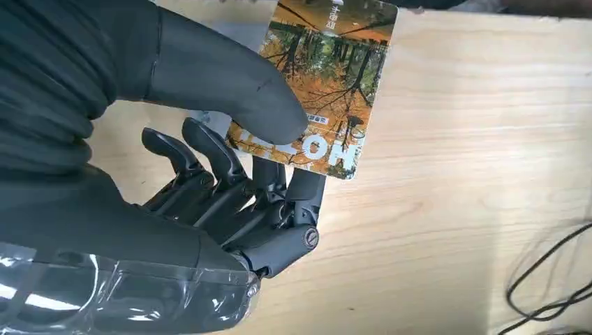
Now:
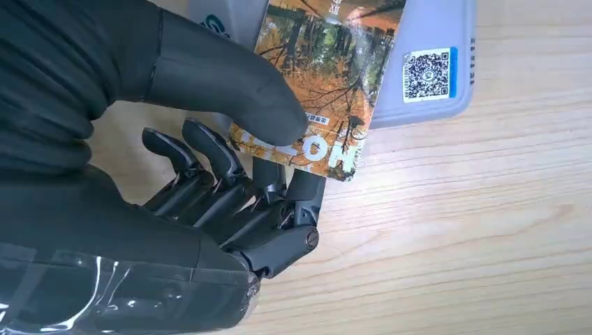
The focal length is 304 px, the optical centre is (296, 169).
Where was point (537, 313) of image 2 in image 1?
[399, 277]
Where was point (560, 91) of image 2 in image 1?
[412, 133]
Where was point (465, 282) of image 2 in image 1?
[356, 256]
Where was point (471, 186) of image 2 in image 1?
[361, 190]
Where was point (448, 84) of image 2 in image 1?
hidden
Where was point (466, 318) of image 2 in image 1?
[356, 282]
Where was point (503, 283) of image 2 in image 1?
[380, 257]
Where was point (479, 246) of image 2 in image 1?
[365, 230]
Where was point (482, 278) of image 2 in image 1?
[367, 253]
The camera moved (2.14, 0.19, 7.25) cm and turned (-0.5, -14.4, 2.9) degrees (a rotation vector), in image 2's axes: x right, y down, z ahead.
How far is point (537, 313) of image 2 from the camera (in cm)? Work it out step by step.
Match in image 1: (399, 277)
Lens distortion: small
Corrected for the turn = (399, 277) rotated by (0.5, 14.4, -2.9) degrees = (500, 280)
Shift in x = 500 − 537 = -37 px
Pixels from centre = 500 − 296 = 204 px
Depth = (focal length × move right − pixels from centre × move ahead) / shift = (304 × 2.14 − 204 × 7.25) / (-37) = (650.56 − 1479) / (-37) = -828.44 / (-37) = 22.4 cm
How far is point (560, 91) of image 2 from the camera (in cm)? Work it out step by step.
Match in image 1: (412, 133)
Lens distortion: small
Corrected for the turn = (412, 133) rotated by (0.5, 14.4, -2.9) degrees = (509, 116)
Shift in x = 509 − 560 = -51 px
Pixels from centre = 509 − 296 = 213 px
Depth = (focal length × move right − pixels from centre × move ahead) / shift = (304 × 2.14 − 213 × 7.25) / (-51) = (650.56 − 1544.25) / (-51) = -893.69 / (-51) = 17.5 cm
